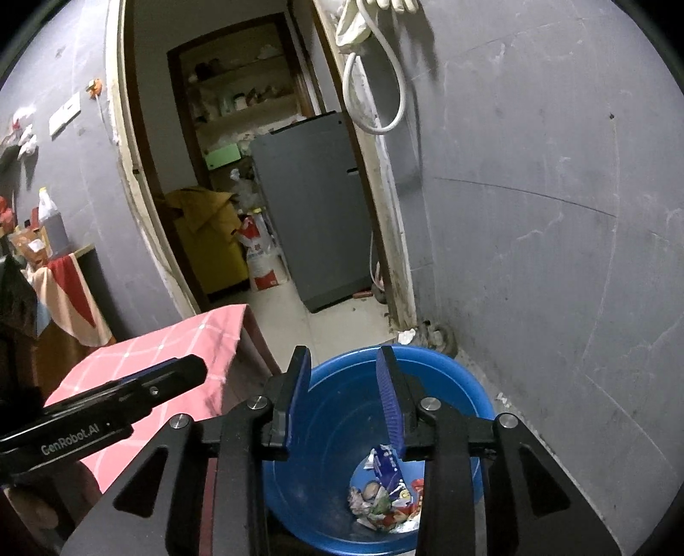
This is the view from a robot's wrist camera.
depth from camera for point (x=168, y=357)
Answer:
328 mm
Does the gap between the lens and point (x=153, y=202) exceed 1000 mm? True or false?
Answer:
false
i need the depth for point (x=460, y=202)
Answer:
597 mm
